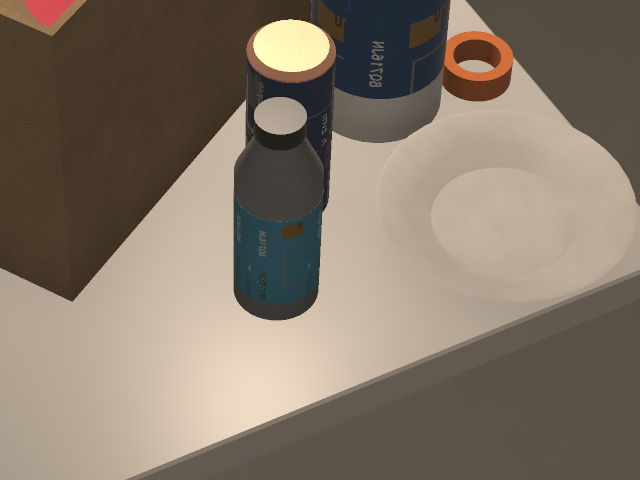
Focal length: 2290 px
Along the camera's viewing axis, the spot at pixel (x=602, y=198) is 1.4m out.
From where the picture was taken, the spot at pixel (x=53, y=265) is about 1.4m away.
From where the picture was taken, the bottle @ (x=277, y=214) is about 1.3m away.
